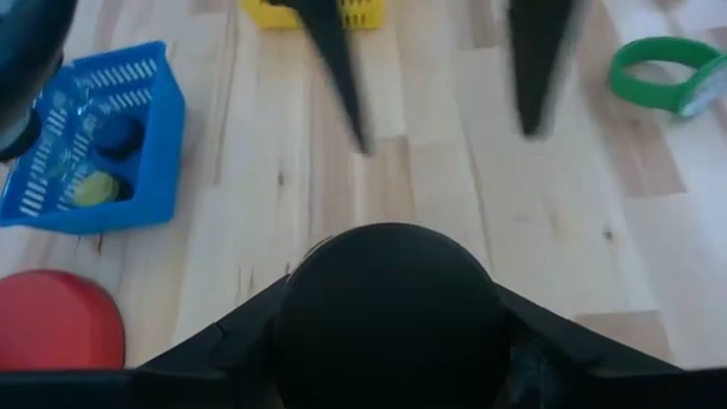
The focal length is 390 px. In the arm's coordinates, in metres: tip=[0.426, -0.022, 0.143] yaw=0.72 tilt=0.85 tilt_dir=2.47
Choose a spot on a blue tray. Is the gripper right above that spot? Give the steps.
Blue tray: pixel (128, 77)
Going straight down, the gripper lands at: (381, 287)
Offset right in the image ≈ -0.225 m
Offset up in the image ≈ 0.235 m
Image right, in the arm's axes = (cos(yaw), sin(yaw)) = (cos(0.72), sin(0.72)) = (0.752, 0.659)
Image up, in the arm's axes = (-sin(yaw), cos(yaw)) = (-0.659, 0.752)
Move = offset right × image right + offset up × image up = -0.225 × (0.752, 0.659) + 0.235 × (-0.659, 0.752) = (-0.324, 0.028) m
Target = tip + move = (0.426, -0.022) + (-0.324, 0.028) = (0.102, 0.006) m
Length of the move = √((-0.324)² + 0.028²) = 0.325 m
Lined up (within 0.02 m)? 0.325 ≥ 0.02, so no
